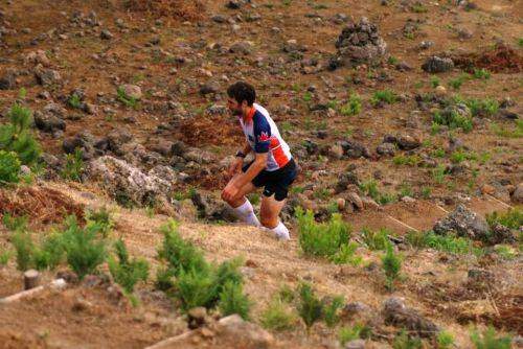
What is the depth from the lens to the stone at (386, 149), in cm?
2721.9
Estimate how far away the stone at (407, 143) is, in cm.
2775.0
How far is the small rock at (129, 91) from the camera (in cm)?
3120.3
